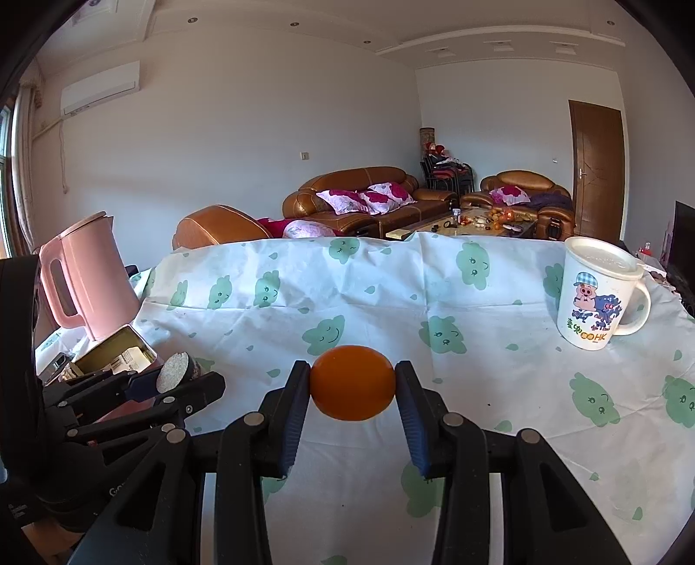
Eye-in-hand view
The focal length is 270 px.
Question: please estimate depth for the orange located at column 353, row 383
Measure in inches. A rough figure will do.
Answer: Close to 4 inches.

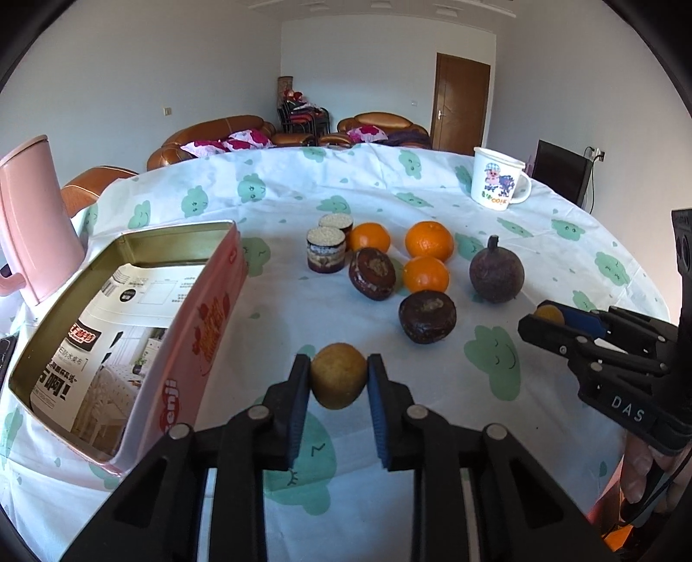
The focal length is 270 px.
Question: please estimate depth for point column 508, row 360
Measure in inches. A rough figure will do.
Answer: Close to 6 inches.

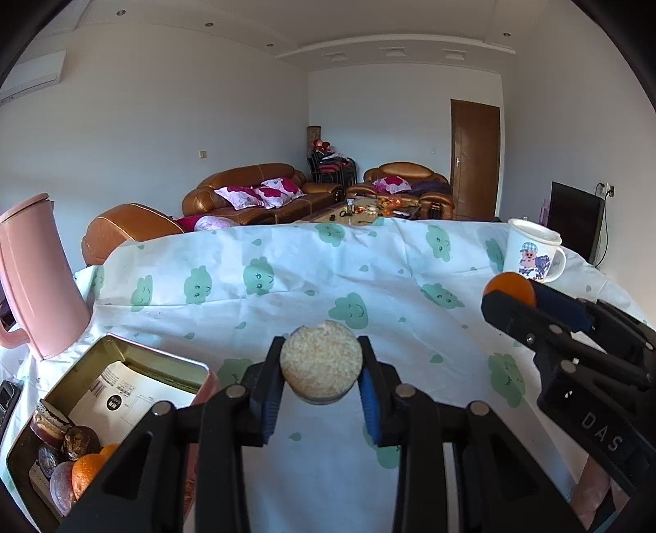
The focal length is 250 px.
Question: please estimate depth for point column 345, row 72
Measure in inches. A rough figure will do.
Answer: Close to 133 inches.

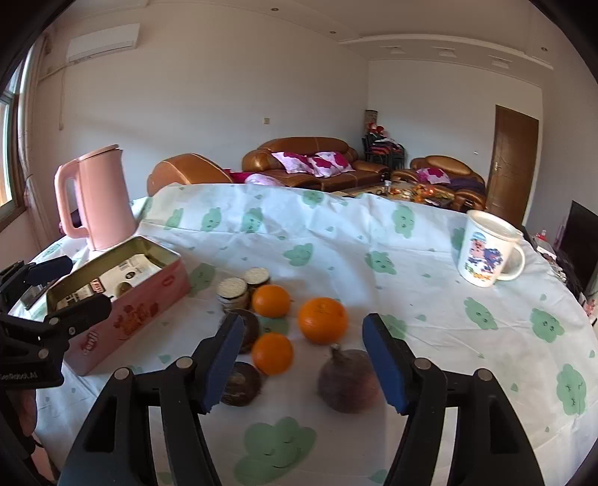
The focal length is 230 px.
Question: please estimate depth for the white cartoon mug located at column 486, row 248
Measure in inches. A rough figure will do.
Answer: Close to 10 inches.

